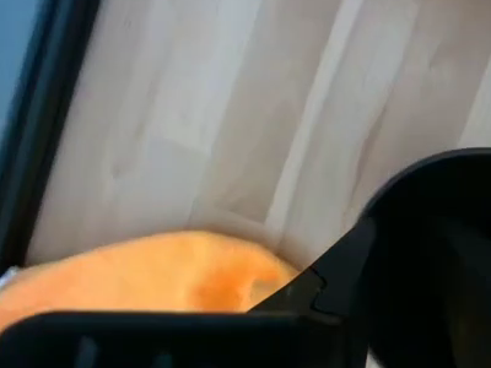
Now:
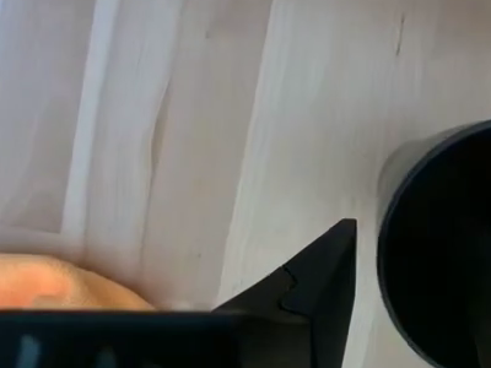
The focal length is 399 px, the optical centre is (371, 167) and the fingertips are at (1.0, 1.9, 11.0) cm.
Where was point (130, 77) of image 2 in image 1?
[353, 91]
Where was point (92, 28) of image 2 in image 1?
[327, 43]
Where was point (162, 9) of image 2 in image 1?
[393, 35]
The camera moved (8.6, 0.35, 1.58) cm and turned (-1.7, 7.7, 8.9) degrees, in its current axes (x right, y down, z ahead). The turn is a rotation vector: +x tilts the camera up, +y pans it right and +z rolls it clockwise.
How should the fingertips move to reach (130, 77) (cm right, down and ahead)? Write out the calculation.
In image 1: (353, 91)
Lens distortion: small
Without the rotation = (353, 91) rotated by (1.7, -7.7, -8.9) degrees = (286, 85)
Parallax in x = 286 - 130 = 156 px
Pixels from centre = 286 - 371 = -85 px
Depth = (focal length * move right - pixels from centre * move ahead) / parallax = (399 * 8.6 - (-85) * 1.58) / 156 = (3431.4 - (-134.3)) / 156 = 3565.7 / 156 = 22.9 cm
Right of the camera = (x - centre x) * depth / focal length = (130 - 371) * 22.9 / 399 = -13.8 cm
Down from the camera = (y - centre y) * depth / focal length = (77 - 167) * 22.9 / 399 = -5.2 cm
Offset = (right, down, depth) - fingertips = (-13.8, -5.2, 22.9) - (1.0, 1.9, 11.0) = (-14.8, -7.1, 11.9) cm
Between the fingers? no
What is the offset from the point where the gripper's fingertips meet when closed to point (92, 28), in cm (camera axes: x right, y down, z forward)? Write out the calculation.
In image 1: (327, 43)
Lens distortion: small
Without the rotation = (327, 43) rotated by (1.7, -7.7, -8.9) degrees = (251, 39)
Parallax in x = 251 - 92 = 159 px
Pixels from centre = 251 - 371 = -120 px
Depth = (focal length * move right - pixels from centre * move ahead) / parallax = (399 * 8.6 - (-120) * 1.58) / 159 = (3431.4 - (-189.6)) / 159 = 3621 / 159 = 22.8 cm
Right of the camera ~ -16.2 cm
Down from the camera ~ -8.1 cm
Offset = (right, down, depth) - fingertips = (-16.2, -8.1, 22.8) - (1.0, 1.9, 11.0) = (-17.2, -10.0, 11.8) cm
Between the fingers? no
